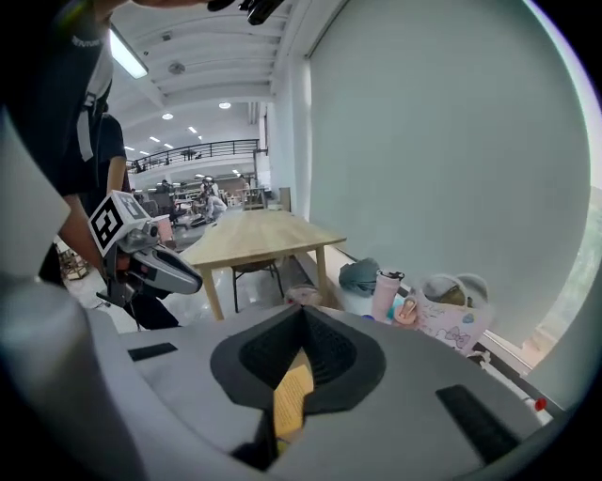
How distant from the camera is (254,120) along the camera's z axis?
21.497 feet

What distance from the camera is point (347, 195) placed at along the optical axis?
3.188 ft

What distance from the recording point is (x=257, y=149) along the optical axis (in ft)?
18.90

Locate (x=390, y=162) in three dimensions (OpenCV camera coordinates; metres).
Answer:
(0.444, -0.376, 0.594)

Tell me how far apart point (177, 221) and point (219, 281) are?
2856 mm

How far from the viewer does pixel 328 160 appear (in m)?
1.10

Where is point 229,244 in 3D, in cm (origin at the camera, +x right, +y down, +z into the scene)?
(-35.3, 3.6, 64.9)

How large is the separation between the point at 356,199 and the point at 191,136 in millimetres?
9568

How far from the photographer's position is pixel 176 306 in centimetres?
124.3

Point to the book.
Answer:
(291, 396)

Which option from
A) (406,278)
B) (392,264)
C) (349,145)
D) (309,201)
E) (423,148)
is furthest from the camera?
(309,201)

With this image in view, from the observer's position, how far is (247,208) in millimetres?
2673

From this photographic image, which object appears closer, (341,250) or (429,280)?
(429,280)

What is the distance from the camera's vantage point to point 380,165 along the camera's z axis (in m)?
0.66

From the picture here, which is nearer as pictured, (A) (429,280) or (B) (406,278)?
(A) (429,280)

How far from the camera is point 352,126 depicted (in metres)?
0.77

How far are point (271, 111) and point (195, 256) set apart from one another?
330.4 centimetres

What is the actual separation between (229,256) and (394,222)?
0.79 m
